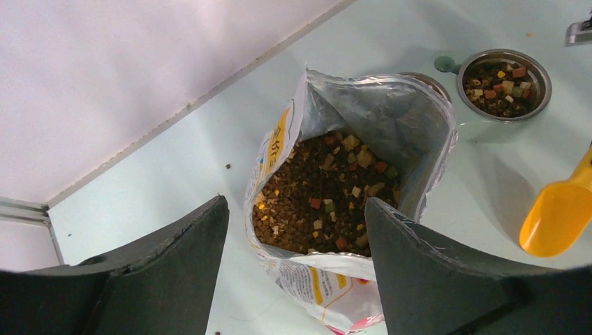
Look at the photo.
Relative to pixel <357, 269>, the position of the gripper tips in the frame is higher.
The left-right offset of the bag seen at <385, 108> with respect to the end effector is 92 millimeters right.
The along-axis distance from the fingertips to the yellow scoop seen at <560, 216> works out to 124 millimeters.
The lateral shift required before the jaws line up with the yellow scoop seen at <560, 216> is 361 millimeters right.
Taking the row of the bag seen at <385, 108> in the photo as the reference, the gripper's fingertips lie below it.
